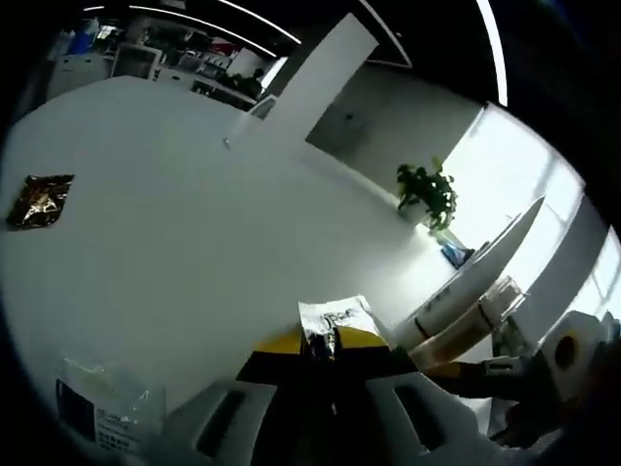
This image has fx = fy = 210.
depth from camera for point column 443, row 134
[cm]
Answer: 206.5
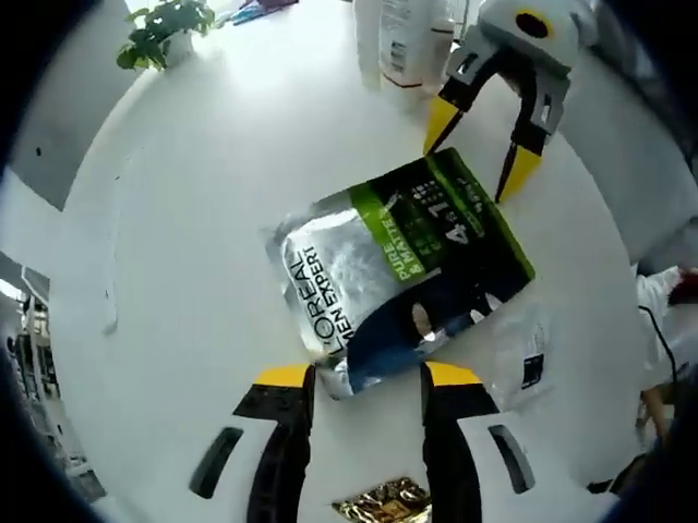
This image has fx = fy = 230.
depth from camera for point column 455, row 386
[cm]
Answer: 7.8
